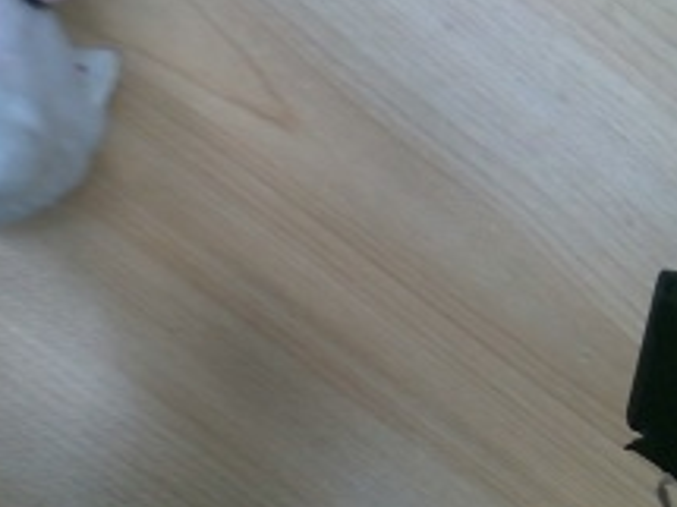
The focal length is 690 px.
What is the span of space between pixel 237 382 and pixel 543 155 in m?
0.09

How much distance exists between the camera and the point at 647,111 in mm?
165

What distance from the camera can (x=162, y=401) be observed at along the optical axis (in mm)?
151

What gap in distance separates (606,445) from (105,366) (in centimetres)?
11.7

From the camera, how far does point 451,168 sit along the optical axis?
0.520 ft

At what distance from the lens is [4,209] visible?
103 mm

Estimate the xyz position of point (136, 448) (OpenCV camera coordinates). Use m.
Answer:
(-0.046, 0.045, 0.151)

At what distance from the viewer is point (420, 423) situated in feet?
0.53

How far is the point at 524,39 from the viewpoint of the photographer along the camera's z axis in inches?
6.25

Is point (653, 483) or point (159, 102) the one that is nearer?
point (159, 102)

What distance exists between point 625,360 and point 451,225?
51 millimetres

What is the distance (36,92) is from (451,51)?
9.2 cm

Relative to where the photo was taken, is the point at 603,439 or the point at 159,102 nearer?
the point at 159,102

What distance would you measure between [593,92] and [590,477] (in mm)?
88

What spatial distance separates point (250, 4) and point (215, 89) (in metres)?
0.02

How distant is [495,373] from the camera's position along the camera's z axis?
163 millimetres

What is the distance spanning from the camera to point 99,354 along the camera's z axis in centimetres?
14.8

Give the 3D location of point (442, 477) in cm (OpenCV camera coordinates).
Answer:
(2.3, 5.2, 16.3)

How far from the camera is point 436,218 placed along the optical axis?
0.520 feet

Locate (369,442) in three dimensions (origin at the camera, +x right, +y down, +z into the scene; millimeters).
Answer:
(7, 44, 160)
